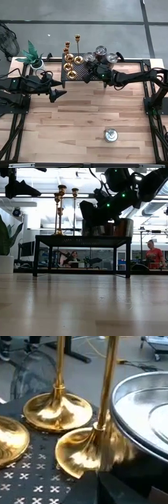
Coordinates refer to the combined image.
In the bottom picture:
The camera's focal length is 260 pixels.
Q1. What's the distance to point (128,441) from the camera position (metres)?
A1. The distance between the lens and point (128,441) is 0.094 metres.

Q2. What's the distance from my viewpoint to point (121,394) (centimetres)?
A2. The depth of point (121,394) is 11.4 centimetres.

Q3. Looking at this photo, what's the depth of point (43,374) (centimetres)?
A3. Point (43,374) is at a depth of 164.6 centimetres.

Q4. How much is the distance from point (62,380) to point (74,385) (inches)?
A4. The actual distance between point (62,380) and point (74,385) is close to 90.3 inches.

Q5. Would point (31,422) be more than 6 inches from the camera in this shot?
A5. Yes.

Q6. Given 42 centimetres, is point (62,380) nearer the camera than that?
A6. Yes.

